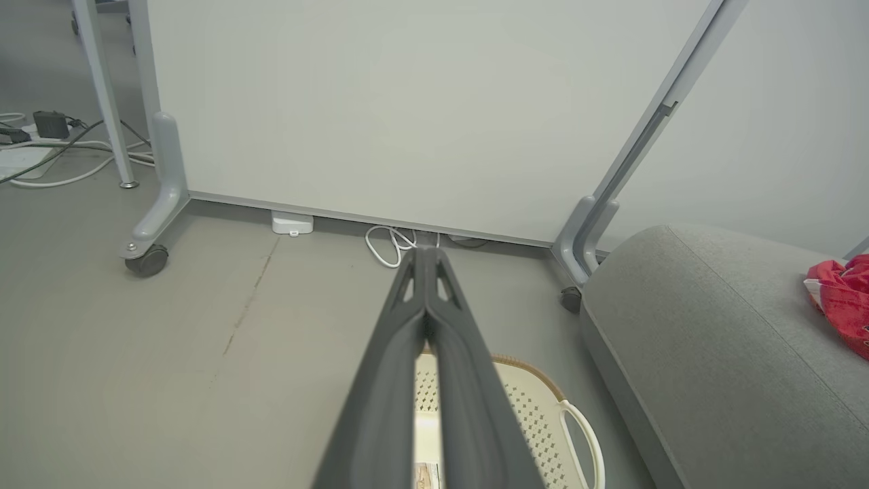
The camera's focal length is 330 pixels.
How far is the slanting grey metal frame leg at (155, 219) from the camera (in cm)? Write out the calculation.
True span ≈ 28.6 cm
Edge pixels: (142, 276), (177, 131)
Span in the image = sqrt((177 - 142)^2 + (276 - 131)^2) = 149 px
Depth = focal length * true span / span in the image = 330 * 28.6 / 149 = 63.3 cm
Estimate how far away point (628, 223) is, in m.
0.932
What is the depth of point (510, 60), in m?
0.628
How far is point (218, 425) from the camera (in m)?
0.450
